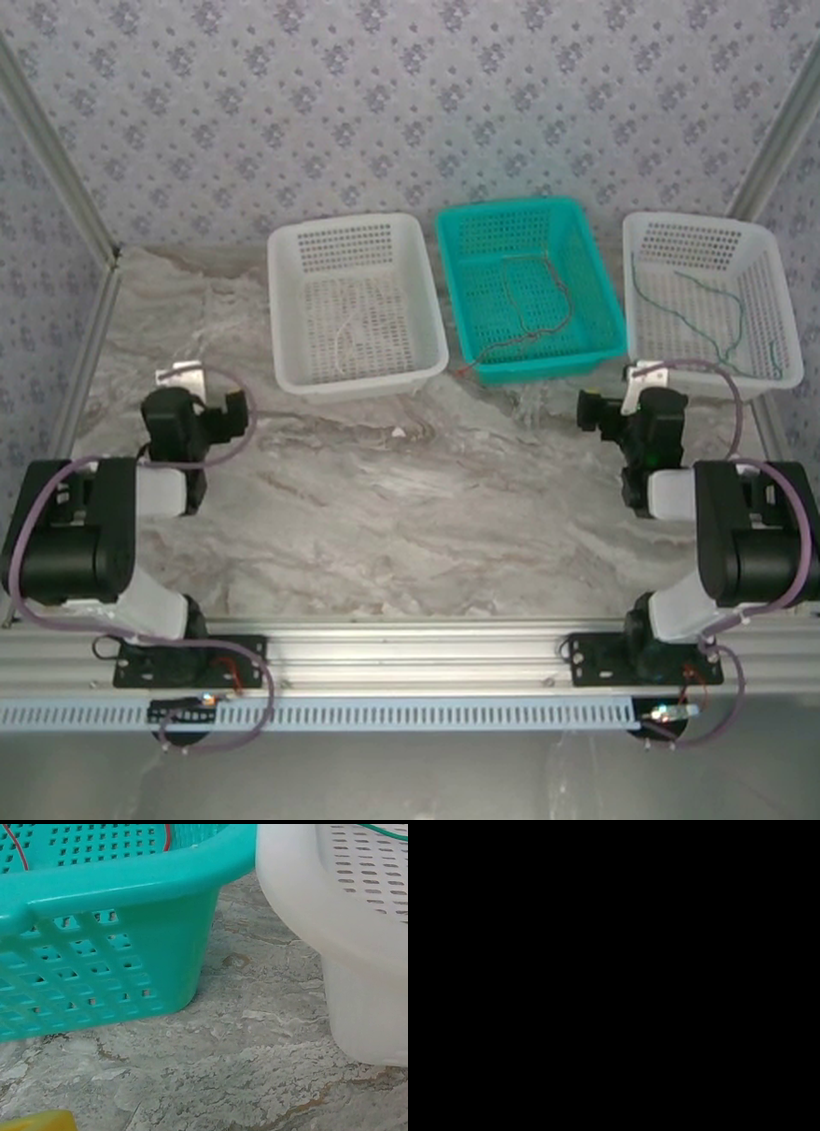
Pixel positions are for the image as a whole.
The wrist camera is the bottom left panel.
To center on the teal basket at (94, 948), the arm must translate left.
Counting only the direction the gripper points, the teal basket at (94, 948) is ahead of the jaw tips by 3.6 cm.
